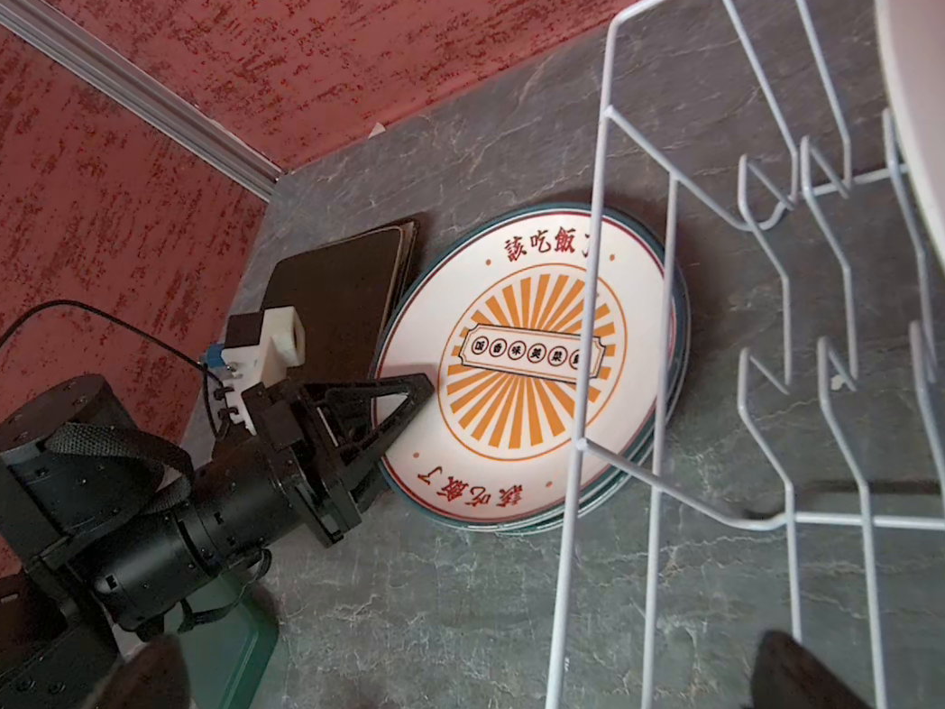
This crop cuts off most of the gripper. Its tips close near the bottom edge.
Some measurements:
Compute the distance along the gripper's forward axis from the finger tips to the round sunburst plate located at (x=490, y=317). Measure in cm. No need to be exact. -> 31 centimetres
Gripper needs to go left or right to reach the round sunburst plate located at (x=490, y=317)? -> Right
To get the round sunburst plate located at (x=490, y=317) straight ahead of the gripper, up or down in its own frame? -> Down
